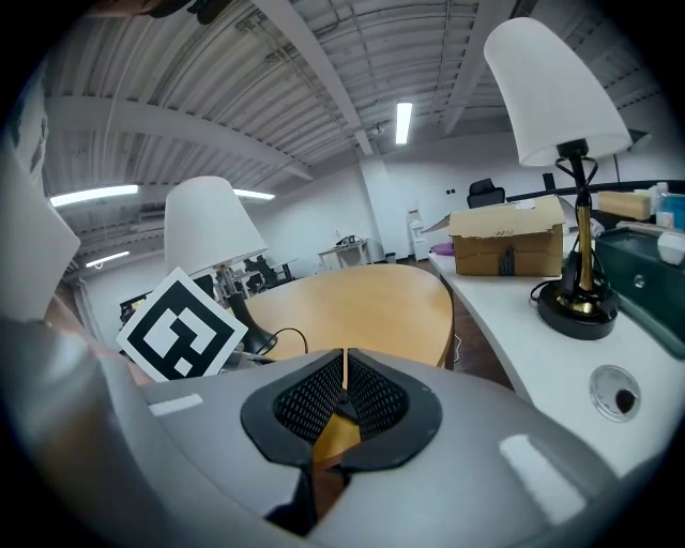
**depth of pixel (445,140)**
105.2 inches

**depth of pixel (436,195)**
123.7 inches

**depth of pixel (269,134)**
80.0 inches

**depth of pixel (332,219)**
158.5 inches

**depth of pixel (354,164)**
136.4 inches

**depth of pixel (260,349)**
11.0 inches

